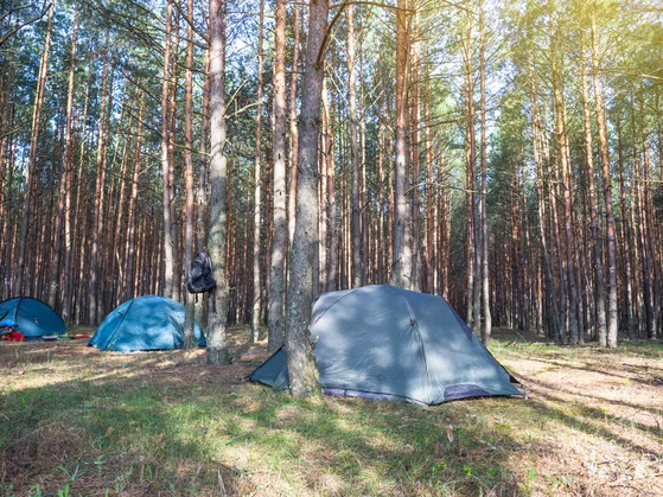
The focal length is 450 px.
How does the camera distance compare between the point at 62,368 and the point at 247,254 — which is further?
the point at 247,254

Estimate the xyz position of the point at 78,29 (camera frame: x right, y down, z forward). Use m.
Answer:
(-10.39, -9.02, 18.55)

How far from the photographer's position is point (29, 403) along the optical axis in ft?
16.5

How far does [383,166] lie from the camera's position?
829 inches

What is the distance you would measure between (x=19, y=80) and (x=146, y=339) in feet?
44.9

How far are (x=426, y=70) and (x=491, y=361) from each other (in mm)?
12035

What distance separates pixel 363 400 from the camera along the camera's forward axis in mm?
6296

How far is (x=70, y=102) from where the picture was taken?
1698 centimetres

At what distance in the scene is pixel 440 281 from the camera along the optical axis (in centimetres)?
2490

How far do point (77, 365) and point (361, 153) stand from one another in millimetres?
13196

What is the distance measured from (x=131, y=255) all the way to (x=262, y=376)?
14.8m

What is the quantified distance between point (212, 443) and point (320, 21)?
18.6 feet

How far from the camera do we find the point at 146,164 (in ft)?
77.9

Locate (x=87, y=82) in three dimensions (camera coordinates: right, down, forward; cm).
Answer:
(-1070, -727, 1975)

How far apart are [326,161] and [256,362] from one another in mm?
6926

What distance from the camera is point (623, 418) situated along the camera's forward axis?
557cm

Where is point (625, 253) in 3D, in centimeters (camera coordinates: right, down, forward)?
(1226, 20, 1915)

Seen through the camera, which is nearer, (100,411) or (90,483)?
(90,483)

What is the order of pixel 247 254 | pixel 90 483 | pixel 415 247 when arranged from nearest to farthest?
pixel 90 483 → pixel 415 247 → pixel 247 254

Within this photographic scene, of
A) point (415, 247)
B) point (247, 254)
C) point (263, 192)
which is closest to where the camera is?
point (415, 247)

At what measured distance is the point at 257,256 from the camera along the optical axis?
583 inches

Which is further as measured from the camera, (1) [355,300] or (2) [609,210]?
(2) [609,210]

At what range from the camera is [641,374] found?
9.39 metres
